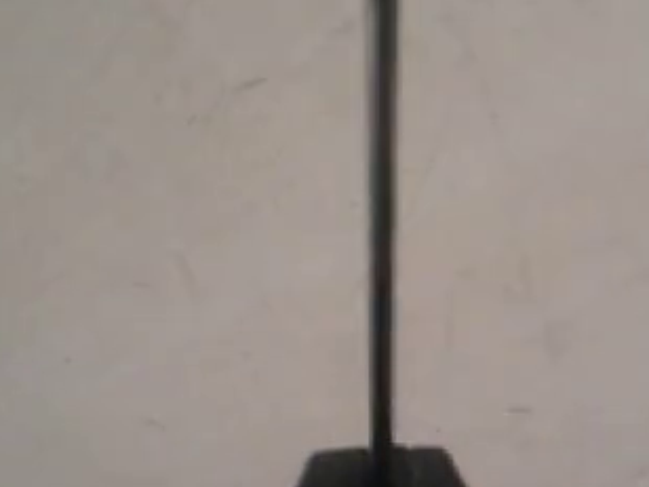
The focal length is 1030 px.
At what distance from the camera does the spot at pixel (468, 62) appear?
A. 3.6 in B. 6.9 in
B
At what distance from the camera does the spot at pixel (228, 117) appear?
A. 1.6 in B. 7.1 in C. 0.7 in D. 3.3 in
B
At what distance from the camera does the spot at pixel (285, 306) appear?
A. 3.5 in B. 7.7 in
B
